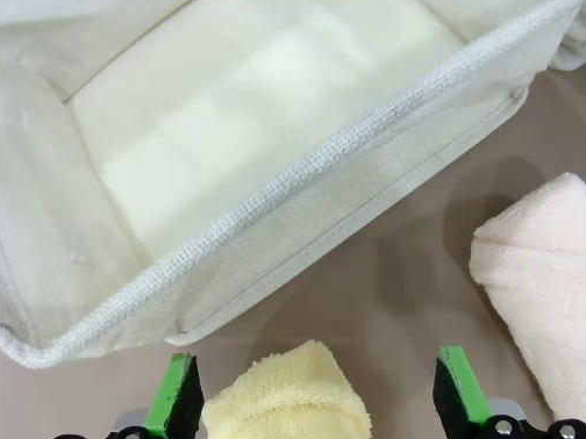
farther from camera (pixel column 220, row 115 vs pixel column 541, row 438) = pixel column 220, row 115
